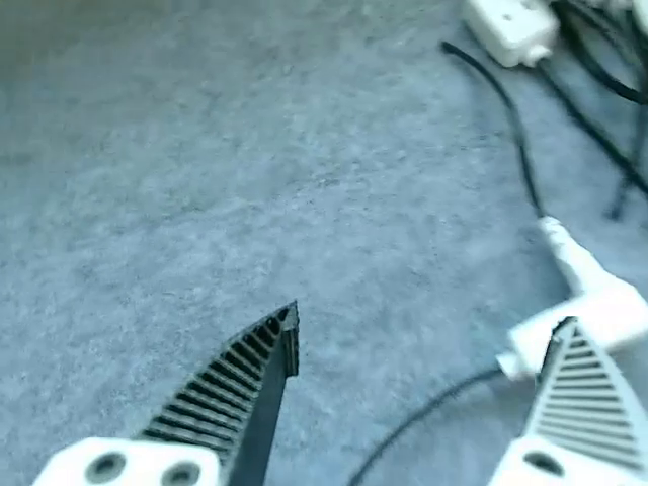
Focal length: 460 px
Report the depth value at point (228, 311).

Estimated at 9.4 inches.

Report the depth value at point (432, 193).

Estimated at 8.7 inches.

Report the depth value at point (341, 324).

Estimated at 8.7 inches.

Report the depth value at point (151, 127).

Estimated at 11.3 inches.

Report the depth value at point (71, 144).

Estimated at 12.0 inches.

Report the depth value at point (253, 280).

Estimated at 9.4 inches.

